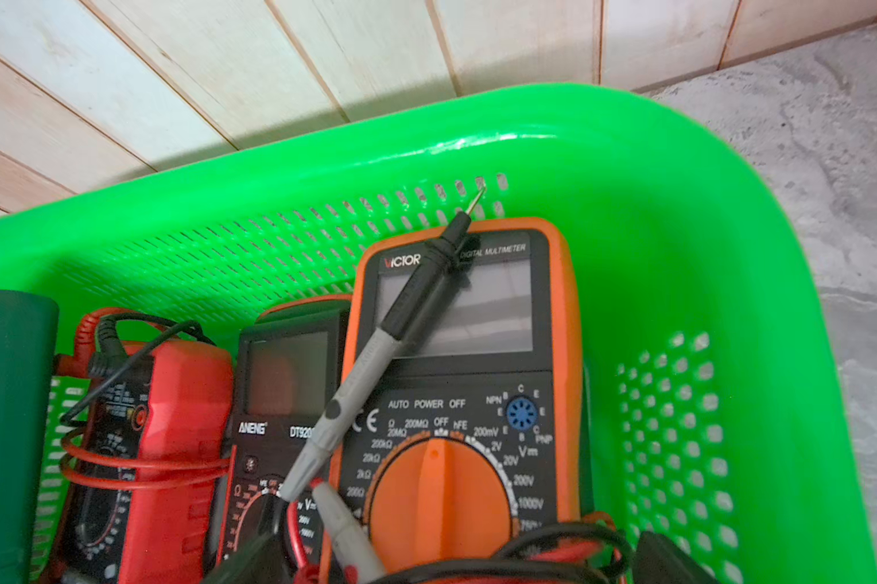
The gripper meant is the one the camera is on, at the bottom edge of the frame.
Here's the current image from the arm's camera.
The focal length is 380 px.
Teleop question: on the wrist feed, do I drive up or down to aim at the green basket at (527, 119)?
up
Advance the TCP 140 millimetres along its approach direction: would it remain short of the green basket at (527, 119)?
no
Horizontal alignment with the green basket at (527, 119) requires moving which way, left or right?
right
